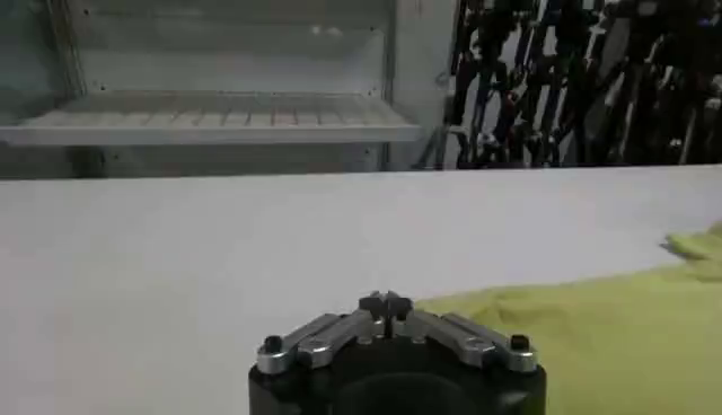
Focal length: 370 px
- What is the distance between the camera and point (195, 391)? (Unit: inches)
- I'd estimate 7.5 inches.
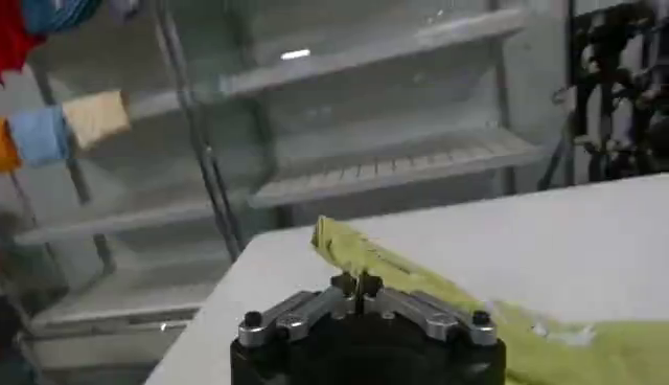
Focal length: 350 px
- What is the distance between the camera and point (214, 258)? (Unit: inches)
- I'd estimate 58.3 inches.
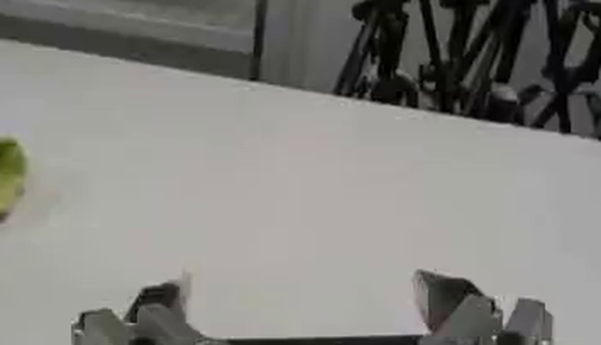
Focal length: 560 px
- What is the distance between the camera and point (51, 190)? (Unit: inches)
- I'd estimate 15.7 inches.
